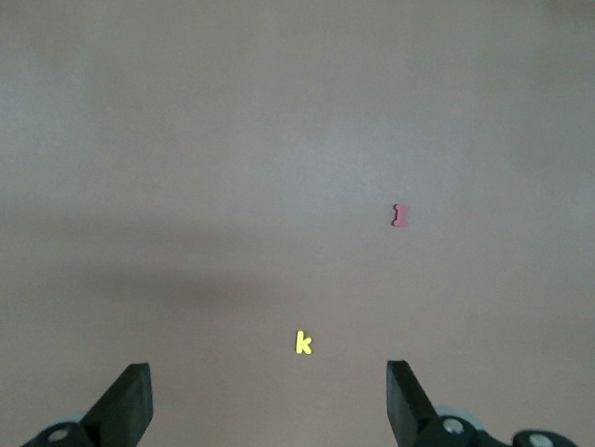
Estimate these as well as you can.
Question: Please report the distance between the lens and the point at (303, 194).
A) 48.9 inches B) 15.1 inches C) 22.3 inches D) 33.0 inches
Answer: C

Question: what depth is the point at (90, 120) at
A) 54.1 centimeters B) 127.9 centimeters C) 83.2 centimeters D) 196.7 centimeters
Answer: A

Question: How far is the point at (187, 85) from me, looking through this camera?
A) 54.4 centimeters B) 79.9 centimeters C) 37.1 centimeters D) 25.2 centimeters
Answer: A

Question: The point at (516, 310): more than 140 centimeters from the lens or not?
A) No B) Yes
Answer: A

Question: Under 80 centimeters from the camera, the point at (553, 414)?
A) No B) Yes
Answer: B

